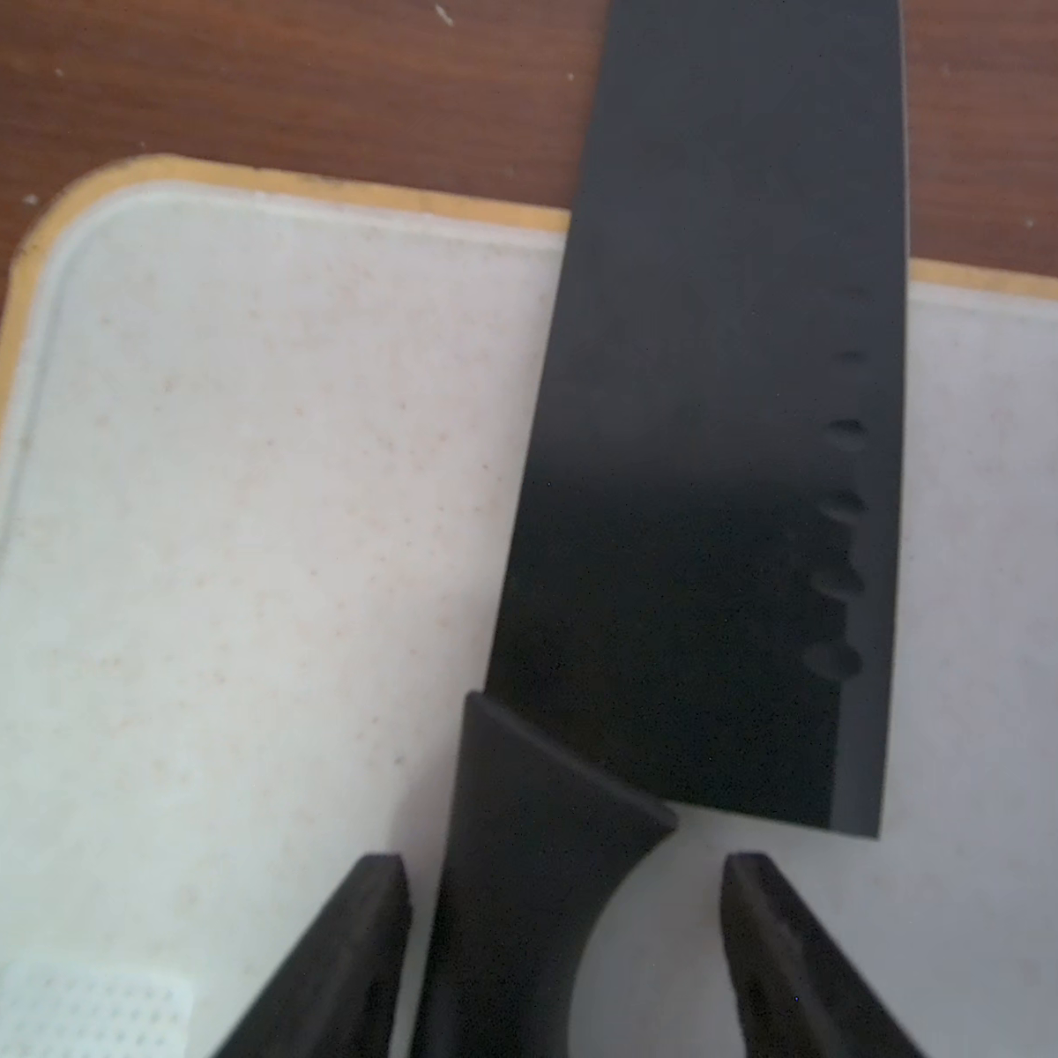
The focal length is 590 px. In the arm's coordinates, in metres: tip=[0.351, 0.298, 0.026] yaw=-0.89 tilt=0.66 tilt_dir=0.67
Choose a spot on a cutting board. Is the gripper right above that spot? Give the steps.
Cutting board: at (222, 549)
Going straight down, the gripper lands at: (540, 867)
Offset right in the image ≈ -0.055 m
Offset up in the image ≈ 0.048 m
Image right, in the arm's axes = (cos(yaw), sin(yaw)) = (cos(-0.89), sin(-0.89)) = (0.629, -0.777)
Image up, in the arm's axes = (-sin(yaw), cos(yaw)) = (0.777, 0.629)
Move = offset right × image right + offset up × image up = -0.055 × (0.629, -0.777) + 0.048 × (0.777, 0.629) = (0.003, 0.073) m
Goal = tip + move = (0.351, 0.298) + (0.003, 0.073) = (0.354, 0.371) m
Length of the move = √(0.003² + 0.073²) = 0.073 m
Lined up (within 0.02 m)? 0.073 ≥ 0.02, so no
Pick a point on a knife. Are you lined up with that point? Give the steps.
Knife: at (708, 474)
Going straight down, the gripper lands at: (540, 867)
Offset right in the image ≈ 0.028 m
Offset up in the image ≈ 0.060 m
Image right, in the arm's axes = (cos(yaw), sin(yaw)) = (cos(-0.89), sin(-0.89)) = (0.629, -0.777)
Image up, in the arm's axes = (-sin(yaw), cos(yaw)) = (0.777, 0.629)
Move = offset right × image right + offset up × image up = 0.028 × (0.629, -0.777) + 0.060 × (0.777, 0.629) = (0.064, 0.016) m
Goal = tip + move = (0.351, 0.298) + (0.064, 0.016) = (0.415, 0.314) m
Length of the move = √(0.064² + 0.016²) = 0.066 m
Lined up (within 0.02 m)? 0.066 ≥ 0.02, so no
